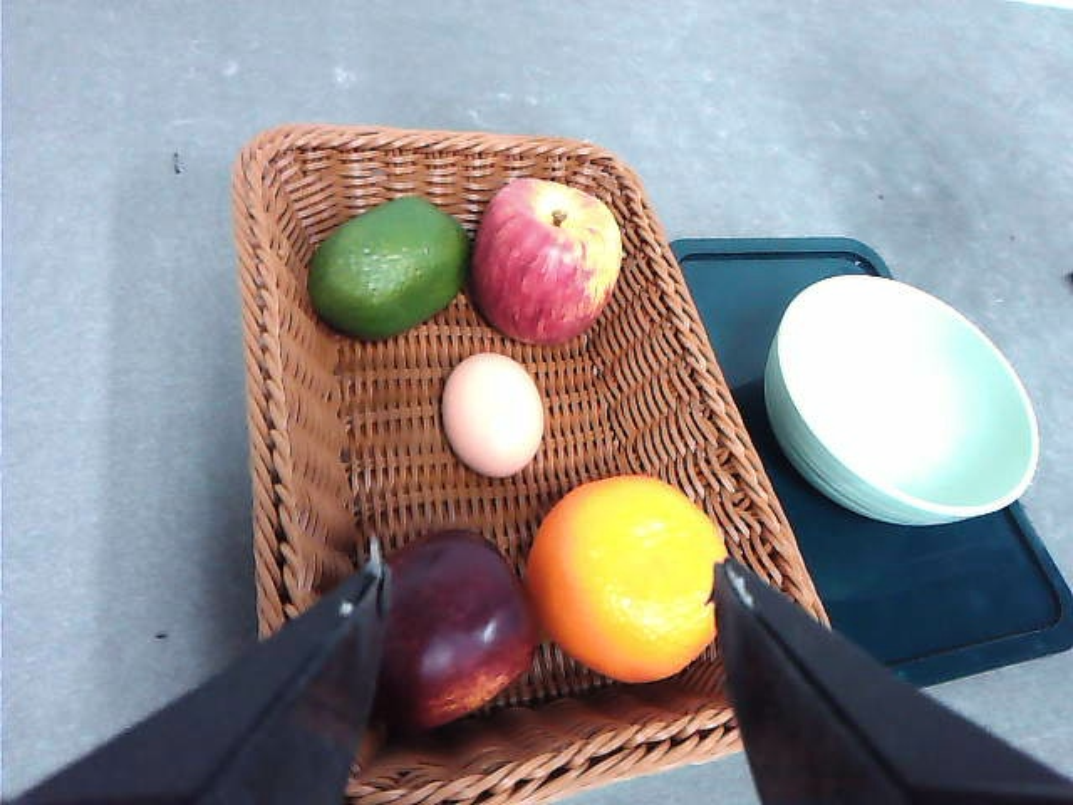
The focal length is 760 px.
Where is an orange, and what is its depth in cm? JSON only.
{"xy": [621, 574], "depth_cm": 27.2}
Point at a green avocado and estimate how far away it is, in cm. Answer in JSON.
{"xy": [389, 269], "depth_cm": 32.9}
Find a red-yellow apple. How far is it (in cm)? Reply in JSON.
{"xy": [549, 238], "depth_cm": 33.6}
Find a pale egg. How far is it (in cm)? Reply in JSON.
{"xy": [493, 406], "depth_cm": 32.2}
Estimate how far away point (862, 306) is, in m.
0.417
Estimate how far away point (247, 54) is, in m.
0.470
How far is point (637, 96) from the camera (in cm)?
55.2
